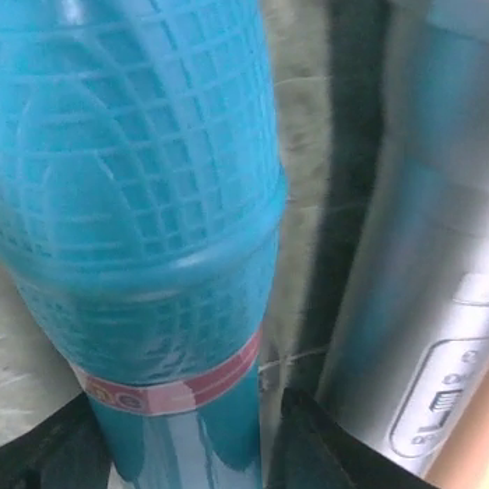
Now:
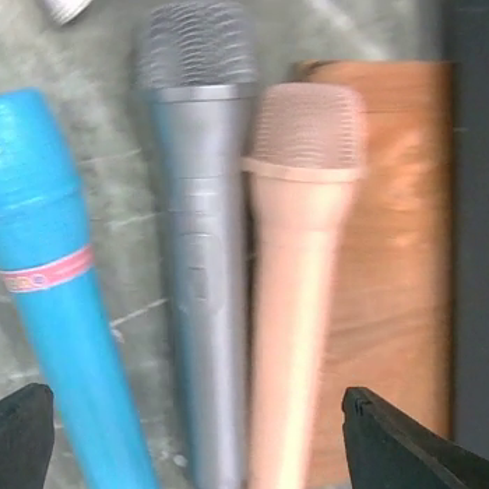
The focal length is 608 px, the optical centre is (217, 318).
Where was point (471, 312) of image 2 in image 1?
out of view
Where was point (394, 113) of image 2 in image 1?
out of view
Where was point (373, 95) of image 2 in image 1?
out of view
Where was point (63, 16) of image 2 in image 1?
out of view
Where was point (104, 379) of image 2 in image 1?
out of view
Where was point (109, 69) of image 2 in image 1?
out of view
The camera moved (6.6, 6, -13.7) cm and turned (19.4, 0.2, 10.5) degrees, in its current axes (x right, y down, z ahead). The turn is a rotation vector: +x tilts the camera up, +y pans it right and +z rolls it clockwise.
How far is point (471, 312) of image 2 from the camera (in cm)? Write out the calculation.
Match in image 1: out of view, so can't triangulate
Depth by eye ≈ 30.4 cm
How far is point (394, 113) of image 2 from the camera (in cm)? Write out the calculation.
Match in image 1: out of view, so can't triangulate
Depth by eye ≈ 28.7 cm
